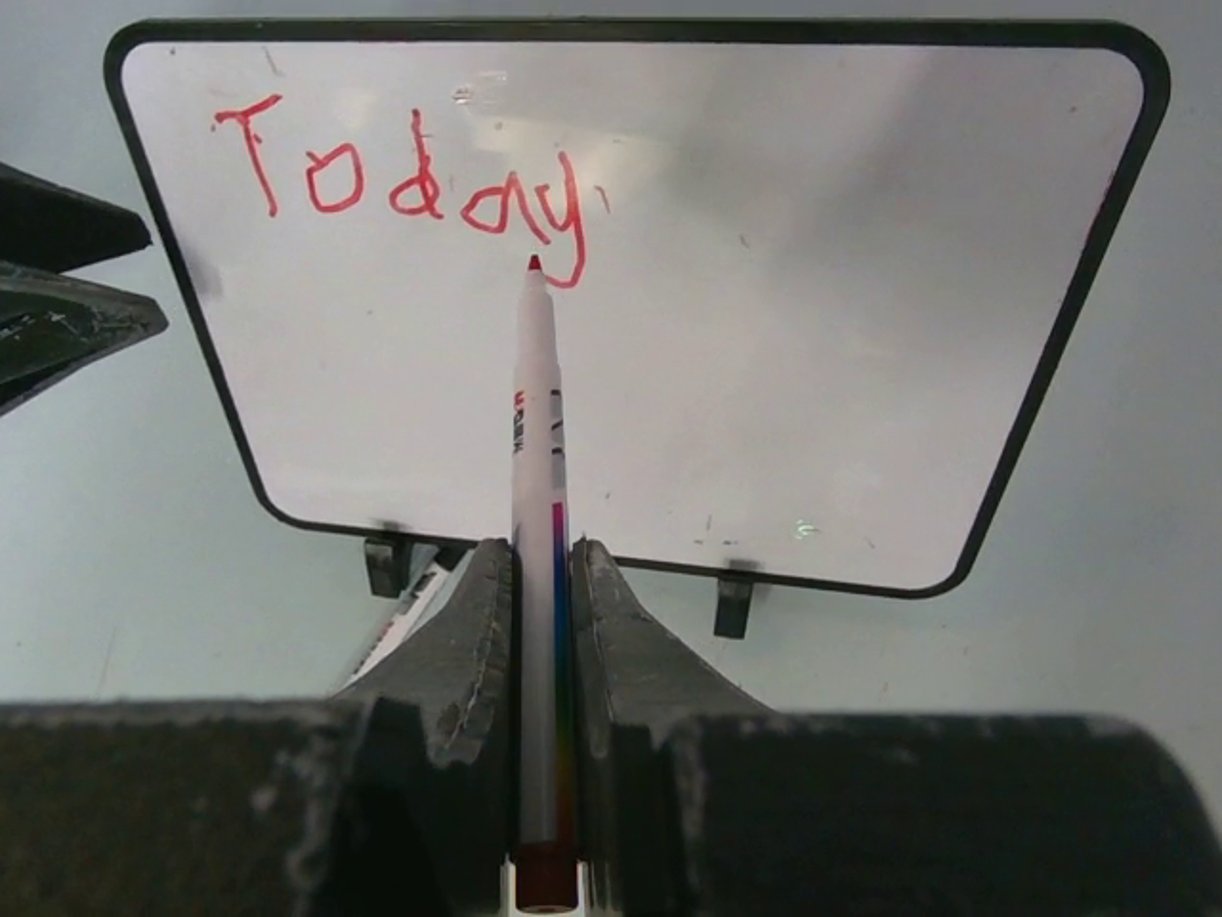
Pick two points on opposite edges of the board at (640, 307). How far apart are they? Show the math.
Real span ≈ 29.0 cm
Edge pixels: (188, 304), (1078, 310)
Apparent span = √((1078 − 188)² + (310 − 304)²) = 890 px
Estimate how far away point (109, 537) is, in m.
0.41
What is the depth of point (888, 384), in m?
0.26
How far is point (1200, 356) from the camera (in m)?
0.34
